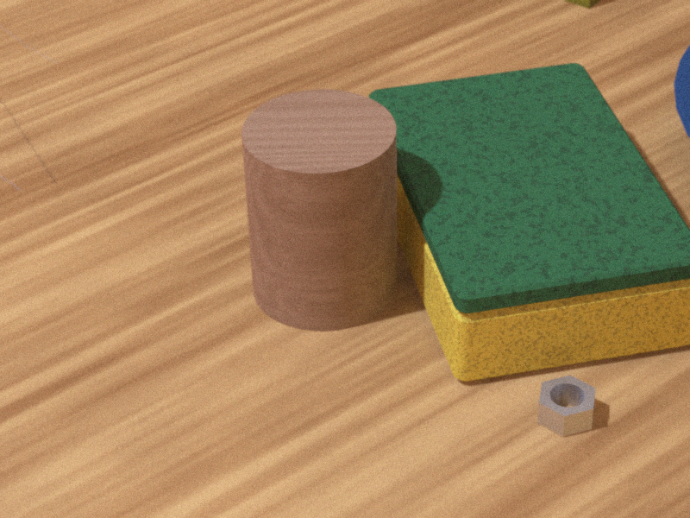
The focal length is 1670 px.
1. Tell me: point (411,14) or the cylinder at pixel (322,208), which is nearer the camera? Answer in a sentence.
Looking at point (411,14) and the cylinder at pixel (322,208), what sits nearer the lens is the cylinder at pixel (322,208).
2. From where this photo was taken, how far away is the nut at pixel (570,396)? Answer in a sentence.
The estimated depth of the nut at pixel (570,396) from the camera is 40 centimetres.
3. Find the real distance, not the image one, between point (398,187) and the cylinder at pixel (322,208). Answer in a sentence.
The cylinder at pixel (322,208) lies at a distance from point (398,187) of about 4 centimetres.
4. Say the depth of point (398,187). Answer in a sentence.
From where the picture was taken, point (398,187) is about 44 centimetres away.
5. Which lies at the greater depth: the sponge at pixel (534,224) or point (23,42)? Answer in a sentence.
Of the two, the sponge at pixel (534,224) and point (23,42), the farther is point (23,42).
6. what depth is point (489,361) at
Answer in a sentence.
The camera depth at point (489,361) is 41 centimetres.
